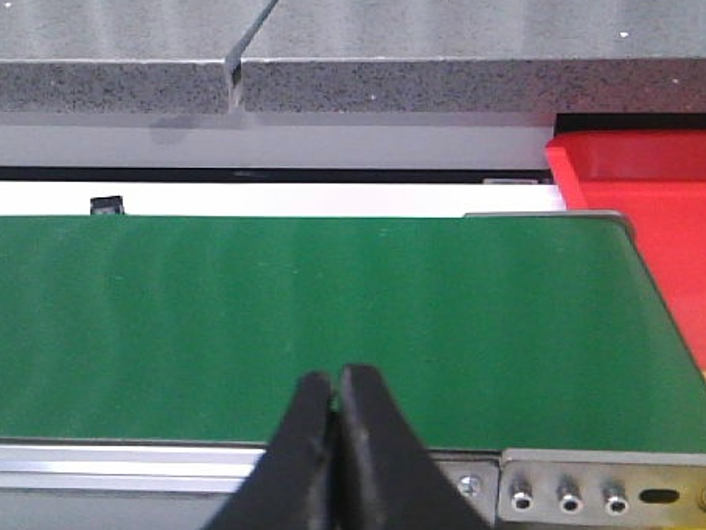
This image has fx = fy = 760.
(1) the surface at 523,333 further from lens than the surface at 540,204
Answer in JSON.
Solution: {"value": false}
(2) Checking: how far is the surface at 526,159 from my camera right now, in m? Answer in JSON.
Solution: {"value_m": 0.548}
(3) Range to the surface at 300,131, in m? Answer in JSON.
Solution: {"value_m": 0.545}
